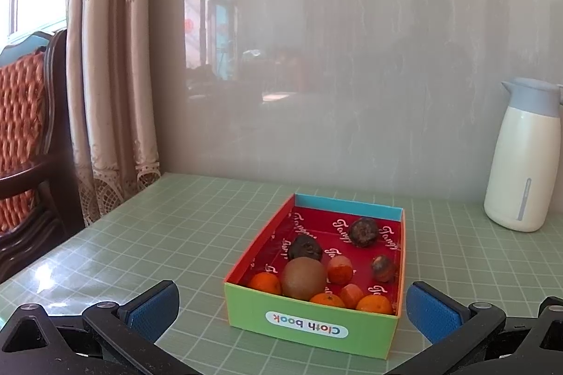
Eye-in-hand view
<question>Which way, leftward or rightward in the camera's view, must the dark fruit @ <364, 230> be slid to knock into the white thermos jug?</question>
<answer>Rightward.</answer>
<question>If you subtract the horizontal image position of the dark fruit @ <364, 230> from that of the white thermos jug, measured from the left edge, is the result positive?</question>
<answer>Yes.</answer>
